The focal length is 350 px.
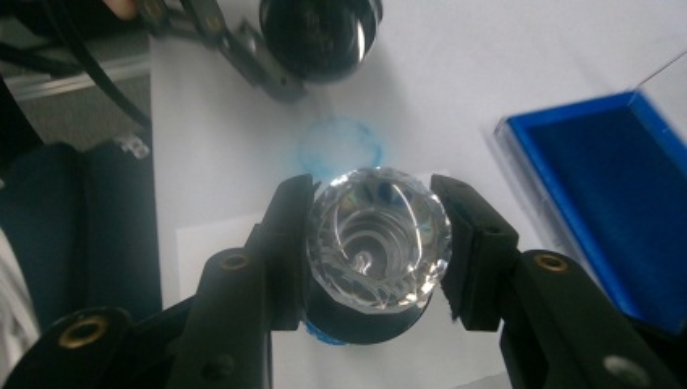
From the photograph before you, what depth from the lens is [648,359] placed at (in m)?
0.048

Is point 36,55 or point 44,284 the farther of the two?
point 36,55

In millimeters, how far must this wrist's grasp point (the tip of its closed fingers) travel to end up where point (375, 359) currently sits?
80

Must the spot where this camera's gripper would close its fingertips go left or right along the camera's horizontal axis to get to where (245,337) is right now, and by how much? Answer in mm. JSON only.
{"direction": "left", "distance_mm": 24}

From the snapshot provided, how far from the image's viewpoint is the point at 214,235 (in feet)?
0.603

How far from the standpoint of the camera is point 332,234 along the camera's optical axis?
0.087 metres

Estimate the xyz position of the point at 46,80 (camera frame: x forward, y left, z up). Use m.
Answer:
(1.107, 0.939, 0.361)

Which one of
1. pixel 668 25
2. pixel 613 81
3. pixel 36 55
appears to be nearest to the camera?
pixel 613 81

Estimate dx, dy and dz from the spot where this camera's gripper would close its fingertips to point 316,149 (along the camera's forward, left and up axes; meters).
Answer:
(0.095, 0.024, 0.033)

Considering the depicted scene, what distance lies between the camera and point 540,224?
7.26 inches

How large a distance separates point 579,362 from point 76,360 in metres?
0.072

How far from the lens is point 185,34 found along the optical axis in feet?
0.490

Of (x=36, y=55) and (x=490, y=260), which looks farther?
(x=36, y=55)

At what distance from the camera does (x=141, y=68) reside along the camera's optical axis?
42.89 inches

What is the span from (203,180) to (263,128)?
0.154 ft

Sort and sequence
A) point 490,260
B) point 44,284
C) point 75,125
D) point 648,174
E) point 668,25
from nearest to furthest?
point 490,260 → point 648,174 → point 44,284 → point 668,25 → point 75,125

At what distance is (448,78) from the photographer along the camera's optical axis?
0.232 m

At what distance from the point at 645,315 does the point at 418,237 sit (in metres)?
0.136

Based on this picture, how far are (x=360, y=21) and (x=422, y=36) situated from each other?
0.352 feet

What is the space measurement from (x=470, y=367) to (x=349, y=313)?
0.316 ft

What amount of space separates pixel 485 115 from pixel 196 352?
211 millimetres

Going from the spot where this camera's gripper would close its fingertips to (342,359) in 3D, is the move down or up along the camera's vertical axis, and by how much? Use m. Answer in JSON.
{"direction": "down", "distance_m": 0.067}

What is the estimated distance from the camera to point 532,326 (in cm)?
6.3

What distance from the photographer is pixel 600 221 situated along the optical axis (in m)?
0.170

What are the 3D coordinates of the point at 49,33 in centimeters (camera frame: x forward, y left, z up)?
(113.9, 95.5, 52.4)

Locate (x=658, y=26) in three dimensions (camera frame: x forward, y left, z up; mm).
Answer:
(252, -227, 120)

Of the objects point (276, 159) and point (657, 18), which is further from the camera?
point (657, 18)
